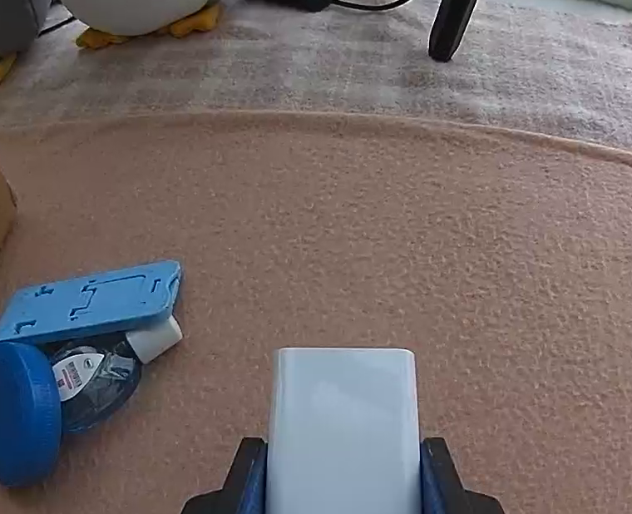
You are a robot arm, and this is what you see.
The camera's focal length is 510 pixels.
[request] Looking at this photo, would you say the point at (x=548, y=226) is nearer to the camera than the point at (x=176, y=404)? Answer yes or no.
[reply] No
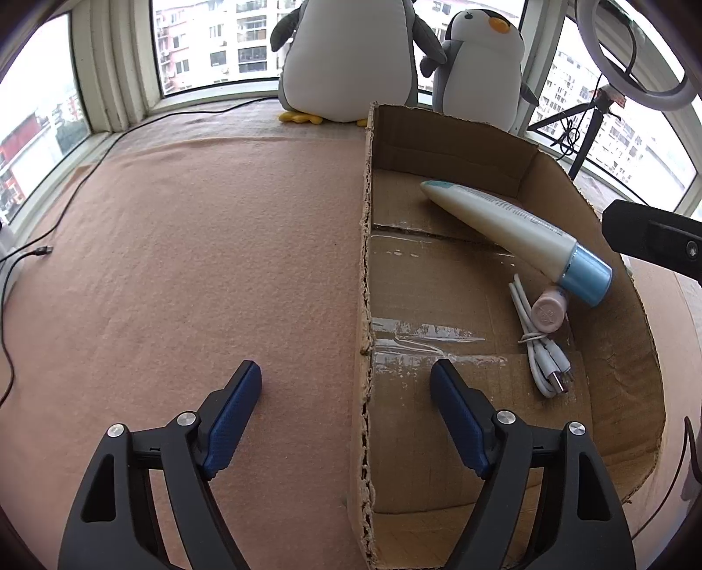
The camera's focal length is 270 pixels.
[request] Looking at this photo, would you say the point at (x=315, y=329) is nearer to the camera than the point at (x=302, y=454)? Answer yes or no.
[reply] No
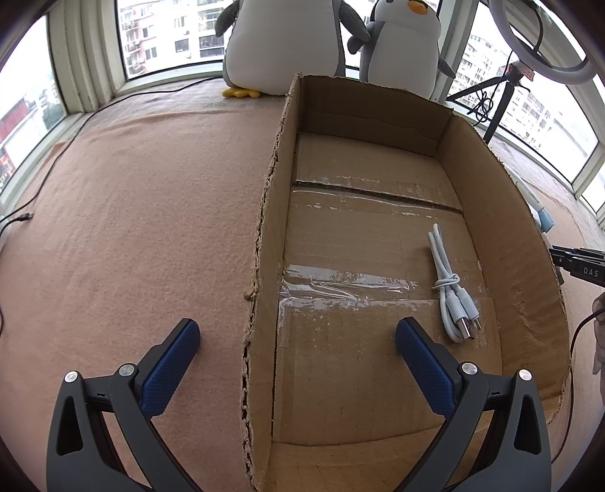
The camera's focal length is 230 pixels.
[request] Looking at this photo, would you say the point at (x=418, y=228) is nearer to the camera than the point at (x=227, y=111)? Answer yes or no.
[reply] Yes
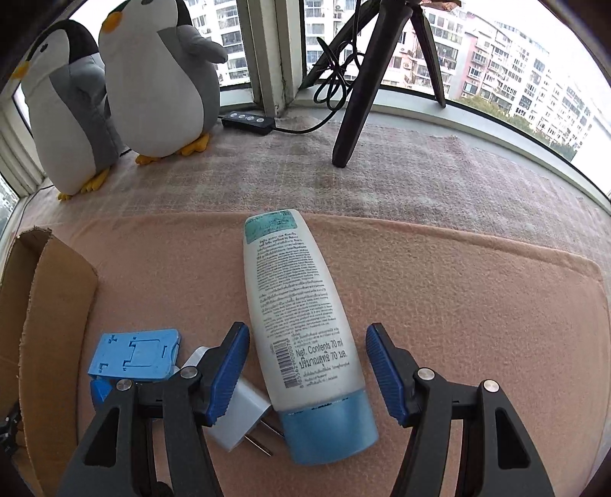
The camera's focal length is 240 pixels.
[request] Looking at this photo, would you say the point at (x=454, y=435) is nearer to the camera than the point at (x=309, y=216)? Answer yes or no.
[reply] Yes
